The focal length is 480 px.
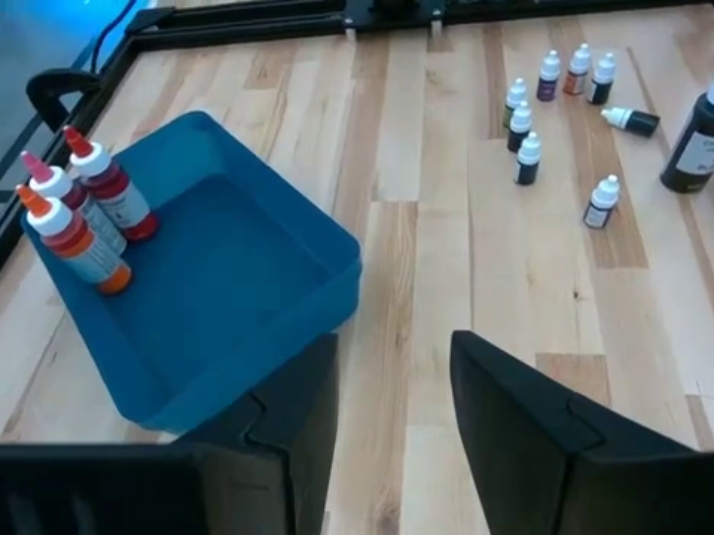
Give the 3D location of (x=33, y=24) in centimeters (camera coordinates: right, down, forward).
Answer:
(-190.0, -142.8, 280.0)

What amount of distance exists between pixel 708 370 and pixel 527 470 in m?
0.321

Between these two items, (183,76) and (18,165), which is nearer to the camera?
(183,76)

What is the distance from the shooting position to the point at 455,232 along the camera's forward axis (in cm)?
41.0

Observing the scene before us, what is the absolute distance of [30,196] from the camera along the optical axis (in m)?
0.348

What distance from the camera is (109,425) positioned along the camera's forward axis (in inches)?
13.92

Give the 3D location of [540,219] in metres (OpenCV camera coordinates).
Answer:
(0.154, -0.041, 0.406)

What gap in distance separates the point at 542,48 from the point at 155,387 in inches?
20.79

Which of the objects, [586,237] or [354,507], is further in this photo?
[586,237]

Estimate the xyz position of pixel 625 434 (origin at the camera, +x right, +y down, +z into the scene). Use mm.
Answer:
(35, 22, 62)

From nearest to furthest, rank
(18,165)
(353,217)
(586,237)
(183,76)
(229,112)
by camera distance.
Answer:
(586,237), (353,217), (229,112), (183,76), (18,165)

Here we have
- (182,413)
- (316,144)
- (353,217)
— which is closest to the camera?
(182,413)

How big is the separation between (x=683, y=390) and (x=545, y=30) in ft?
1.435

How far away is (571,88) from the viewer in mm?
488

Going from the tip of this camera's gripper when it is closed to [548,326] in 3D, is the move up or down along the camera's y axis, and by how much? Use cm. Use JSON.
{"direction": "down", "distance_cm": 2.3}

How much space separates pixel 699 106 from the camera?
1.146ft

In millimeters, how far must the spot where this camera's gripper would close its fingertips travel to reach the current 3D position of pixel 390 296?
274

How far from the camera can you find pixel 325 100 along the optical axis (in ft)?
1.792

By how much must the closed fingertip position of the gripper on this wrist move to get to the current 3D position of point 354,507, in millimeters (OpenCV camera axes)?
(-11, 129, 188)

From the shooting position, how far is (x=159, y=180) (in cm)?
46.9

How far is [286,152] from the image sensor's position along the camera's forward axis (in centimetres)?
50.5

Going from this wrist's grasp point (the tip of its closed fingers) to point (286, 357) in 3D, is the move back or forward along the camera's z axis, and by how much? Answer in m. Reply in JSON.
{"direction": "forward", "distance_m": 0.233}

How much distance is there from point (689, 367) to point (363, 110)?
381mm

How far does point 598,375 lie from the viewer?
12.69 inches

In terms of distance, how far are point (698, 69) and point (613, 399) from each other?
0.379 meters

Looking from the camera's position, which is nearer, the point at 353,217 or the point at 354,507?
the point at 354,507

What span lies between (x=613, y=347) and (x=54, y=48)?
10.340 ft
